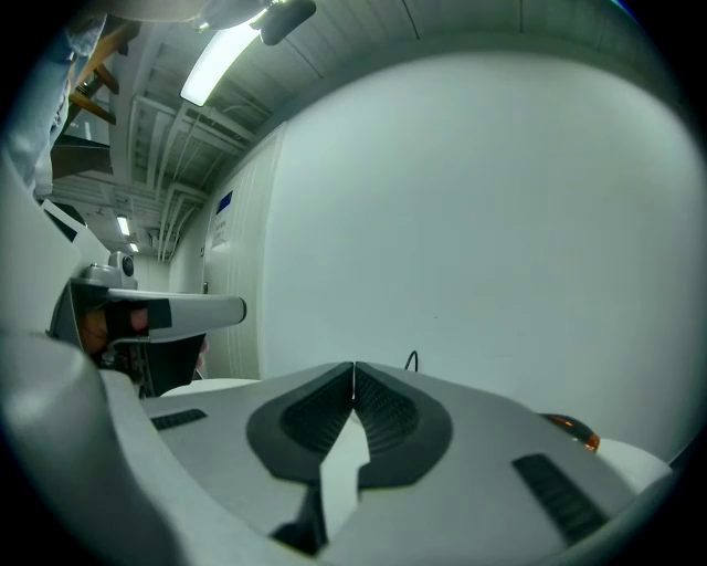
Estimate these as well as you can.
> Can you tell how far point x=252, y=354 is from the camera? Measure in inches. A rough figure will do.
24 inches
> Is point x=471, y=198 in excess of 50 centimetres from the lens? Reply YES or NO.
NO
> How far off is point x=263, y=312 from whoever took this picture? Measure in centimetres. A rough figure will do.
60 centimetres
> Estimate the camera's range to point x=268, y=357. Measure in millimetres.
570 millimetres
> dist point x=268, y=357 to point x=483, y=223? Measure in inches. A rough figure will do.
31 inches
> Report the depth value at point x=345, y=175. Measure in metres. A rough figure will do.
0.48 metres
